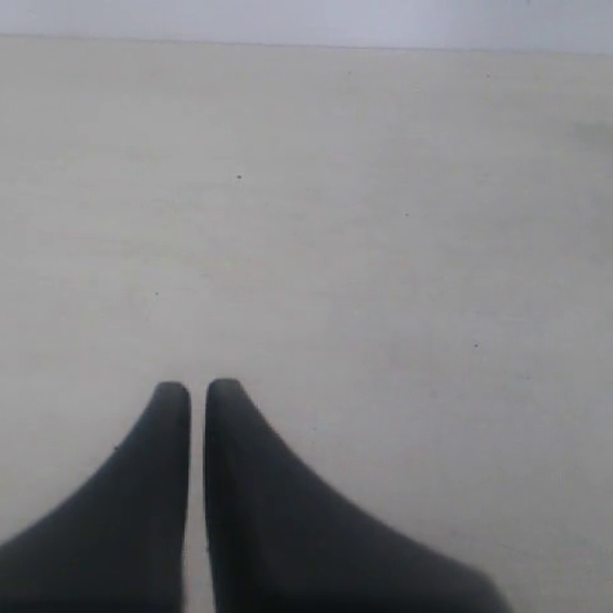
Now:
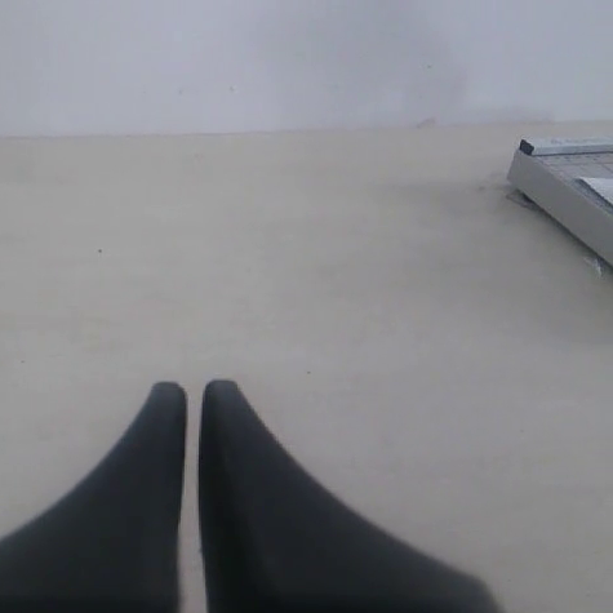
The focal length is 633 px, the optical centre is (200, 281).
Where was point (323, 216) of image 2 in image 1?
[495, 160]
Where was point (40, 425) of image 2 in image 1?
[168, 365]
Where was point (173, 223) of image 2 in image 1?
[319, 152]
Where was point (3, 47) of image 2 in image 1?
out of view
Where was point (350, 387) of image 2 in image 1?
[520, 375]
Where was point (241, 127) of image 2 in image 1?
[403, 42]
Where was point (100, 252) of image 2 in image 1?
[237, 176]
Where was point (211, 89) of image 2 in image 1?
out of view
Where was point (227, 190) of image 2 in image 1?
[383, 117]
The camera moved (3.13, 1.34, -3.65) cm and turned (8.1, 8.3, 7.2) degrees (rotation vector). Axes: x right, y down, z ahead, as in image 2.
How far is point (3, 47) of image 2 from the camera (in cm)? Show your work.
In image 1: out of view, so can't triangulate
Depth ≈ 60.4 cm
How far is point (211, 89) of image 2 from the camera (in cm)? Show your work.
In image 1: out of view, so can't triangulate
Depth ≈ 65.7 cm
